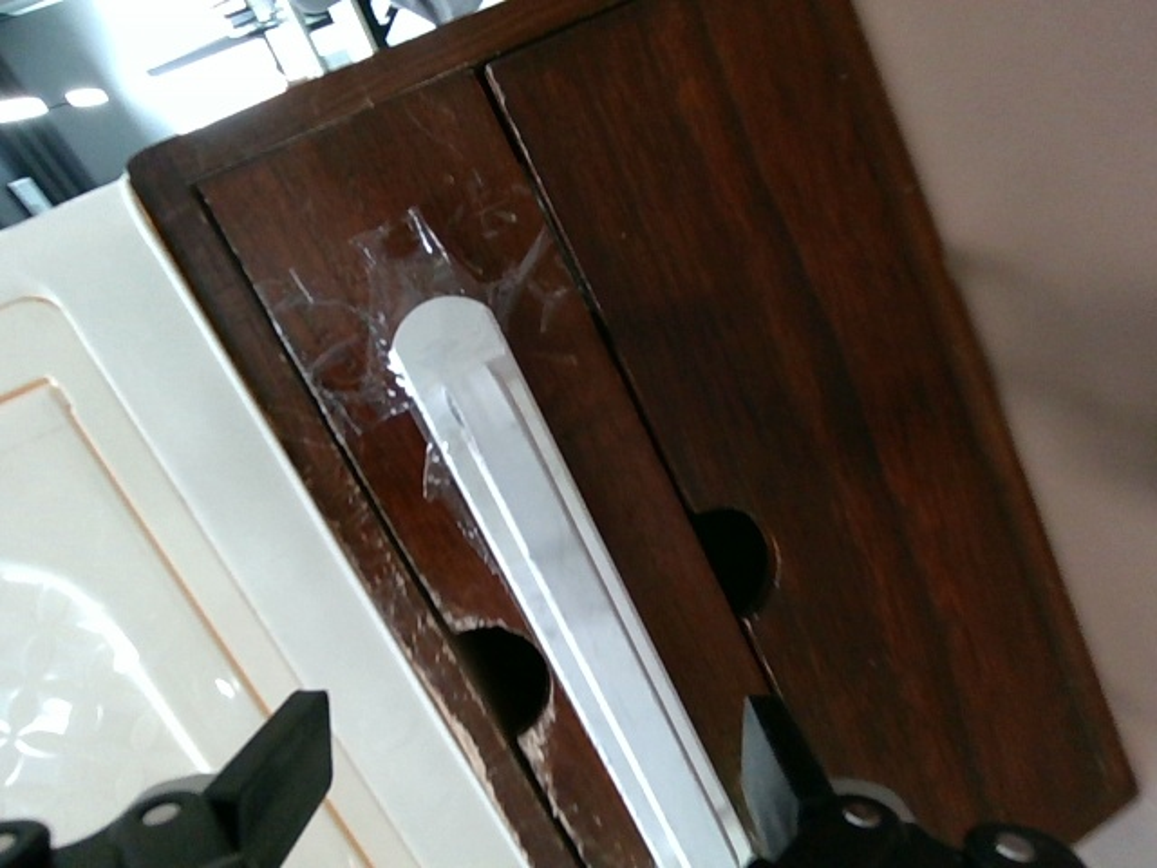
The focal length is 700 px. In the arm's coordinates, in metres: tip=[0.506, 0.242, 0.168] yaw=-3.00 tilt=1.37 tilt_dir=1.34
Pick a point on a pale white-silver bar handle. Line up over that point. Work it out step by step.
Pale white-silver bar handle: at (456, 366)
Where the gripper would land: (1128, 327)
Offset right in the image ~ -0.079 m
Offset up in the image ~ -0.006 m
Image right, in the arm's axes = (cos(yaw), sin(yaw)) = (cos(-3.00), sin(-3.00)) = (-0.990, -0.141)
Image up, in the arm's axes = (-sin(yaw), cos(yaw)) = (0.141, -0.990)
Move = offset right * image right + offset up * image up = -0.079 * (-0.990, -0.141) + (-0.006) * (0.141, -0.990) = (0.077, 0.017) m
Target = tip + move = (0.506, 0.242) + (0.077, 0.017) = (0.583, 0.259) m
Distance to move = sqrt(0.077**2 + 0.017**2) = 0.079 m
Already lined up (within 0.02 m)? 0.079 >= 0.02, so no
